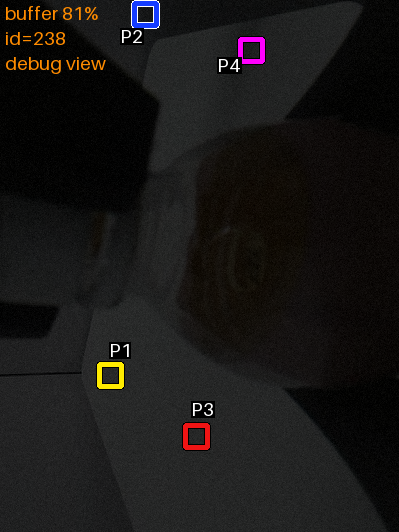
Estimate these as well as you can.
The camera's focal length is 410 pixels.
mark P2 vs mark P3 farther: mark P2
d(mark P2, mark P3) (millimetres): 515
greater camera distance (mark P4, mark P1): mark P1
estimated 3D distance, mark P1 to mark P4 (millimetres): 444
